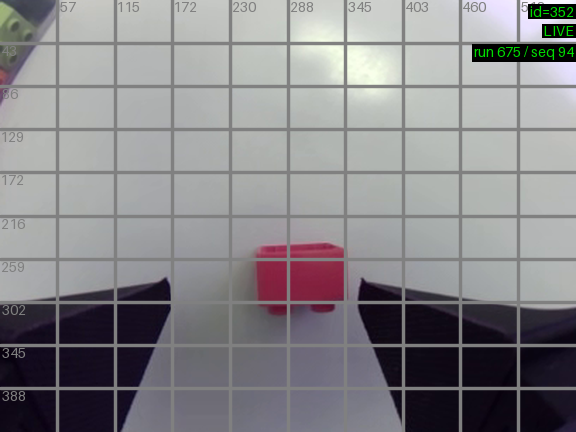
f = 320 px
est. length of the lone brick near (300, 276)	3.2cm
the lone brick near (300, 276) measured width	2.2cm
